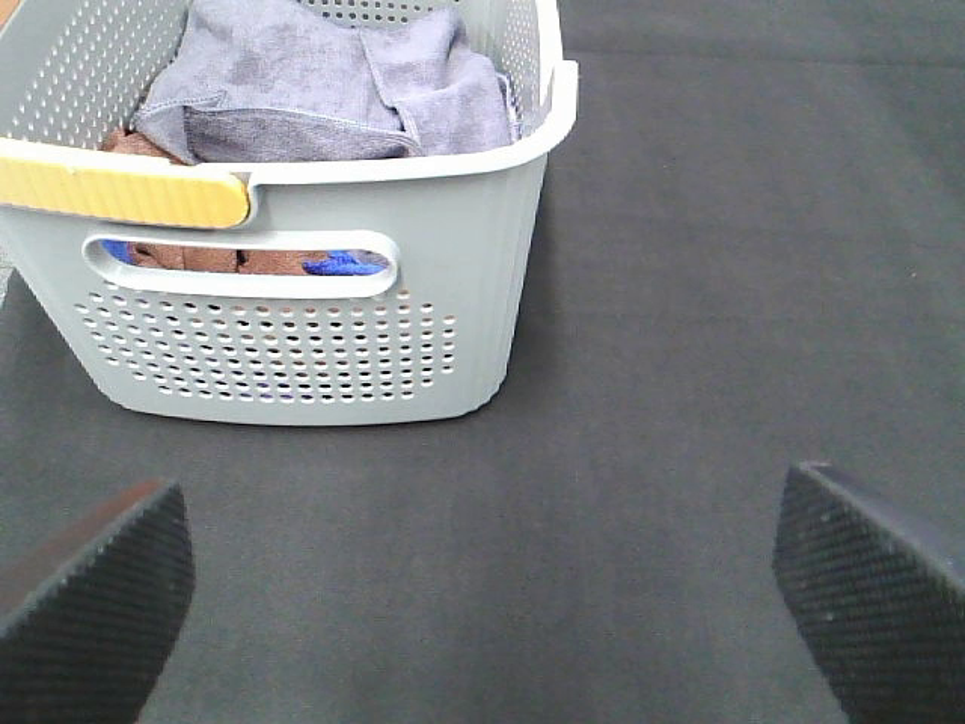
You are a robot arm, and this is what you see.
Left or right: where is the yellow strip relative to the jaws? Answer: Left, no doubt.
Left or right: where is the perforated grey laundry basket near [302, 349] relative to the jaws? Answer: Left, no doubt.
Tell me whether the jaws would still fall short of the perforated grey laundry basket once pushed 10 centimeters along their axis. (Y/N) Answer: Y
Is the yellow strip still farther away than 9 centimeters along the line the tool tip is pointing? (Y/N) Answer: Y
